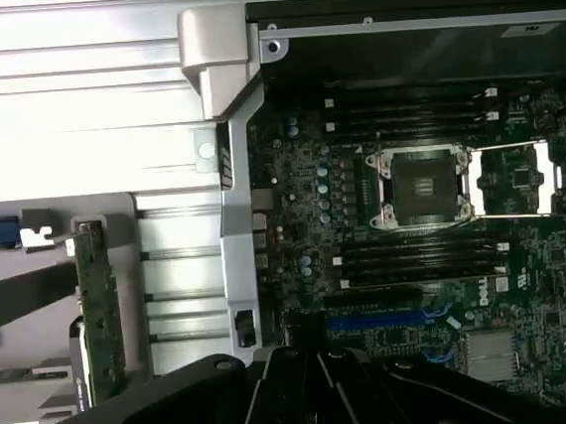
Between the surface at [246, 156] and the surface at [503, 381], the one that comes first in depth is the surface at [246, 156].
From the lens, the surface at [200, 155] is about 216 mm away.
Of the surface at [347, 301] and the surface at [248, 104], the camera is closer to the surface at [248, 104].
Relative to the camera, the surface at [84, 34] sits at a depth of 364 mm.
